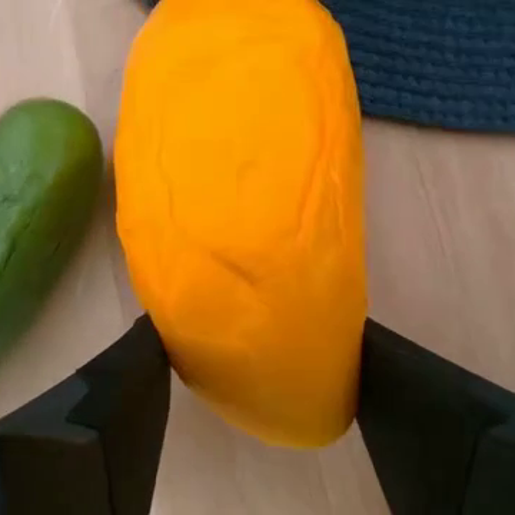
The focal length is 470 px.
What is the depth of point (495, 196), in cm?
12.6
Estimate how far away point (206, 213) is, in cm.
8.3
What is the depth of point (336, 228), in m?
0.083
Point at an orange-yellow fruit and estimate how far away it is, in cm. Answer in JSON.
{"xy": [239, 173], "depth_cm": 8.4}
